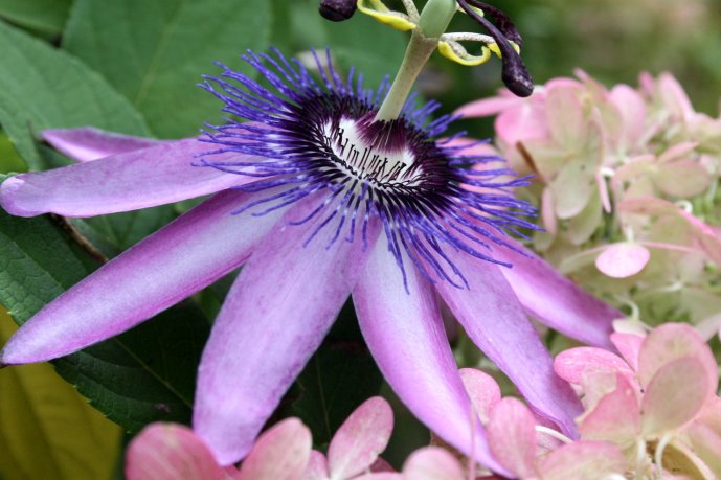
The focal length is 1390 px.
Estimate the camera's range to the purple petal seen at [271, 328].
around 18.6 centimeters

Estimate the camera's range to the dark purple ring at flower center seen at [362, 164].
around 22.7 centimeters

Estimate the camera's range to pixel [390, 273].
around 20.2 centimeters

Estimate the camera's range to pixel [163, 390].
around 20.8 centimeters

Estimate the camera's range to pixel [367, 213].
around 21.1 centimeters

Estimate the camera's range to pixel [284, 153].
around 21.7 centimeters

